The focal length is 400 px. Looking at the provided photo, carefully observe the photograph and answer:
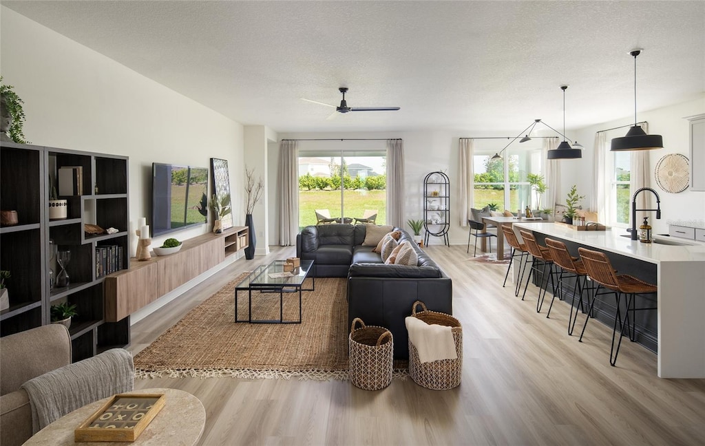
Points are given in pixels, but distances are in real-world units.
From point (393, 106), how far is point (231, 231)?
10.9ft

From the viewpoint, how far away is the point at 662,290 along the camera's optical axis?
2.86 m

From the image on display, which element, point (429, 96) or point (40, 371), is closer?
point (40, 371)

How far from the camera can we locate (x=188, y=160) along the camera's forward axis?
18.7 ft

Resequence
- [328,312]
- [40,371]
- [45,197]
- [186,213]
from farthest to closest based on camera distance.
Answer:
[186,213] → [328,312] → [45,197] → [40,371]

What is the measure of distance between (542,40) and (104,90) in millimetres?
4017

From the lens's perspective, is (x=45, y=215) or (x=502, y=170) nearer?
(x=45, y=215)

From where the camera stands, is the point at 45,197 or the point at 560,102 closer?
the point at 45,197

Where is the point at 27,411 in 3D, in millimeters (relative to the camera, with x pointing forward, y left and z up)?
(1667, 1351, -782)

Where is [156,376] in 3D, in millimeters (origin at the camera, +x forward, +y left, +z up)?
(2953, 1441, -1127)

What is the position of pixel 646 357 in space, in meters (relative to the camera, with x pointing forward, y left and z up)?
(3.23, -2.37, -1.08)

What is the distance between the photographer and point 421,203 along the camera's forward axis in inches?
372

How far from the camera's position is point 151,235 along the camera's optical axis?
15.2ft

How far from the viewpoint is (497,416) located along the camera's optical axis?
2.40 m

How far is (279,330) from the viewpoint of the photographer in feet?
12.9

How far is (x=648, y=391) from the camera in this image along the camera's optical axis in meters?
2.69

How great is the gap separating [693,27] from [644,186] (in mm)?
4394

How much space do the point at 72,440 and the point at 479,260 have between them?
705cm

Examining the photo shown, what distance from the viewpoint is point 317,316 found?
170 inches

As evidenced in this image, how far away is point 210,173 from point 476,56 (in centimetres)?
447

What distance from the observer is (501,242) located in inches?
297

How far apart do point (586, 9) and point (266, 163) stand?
650 cm

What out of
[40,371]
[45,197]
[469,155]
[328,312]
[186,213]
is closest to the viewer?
[40,371]
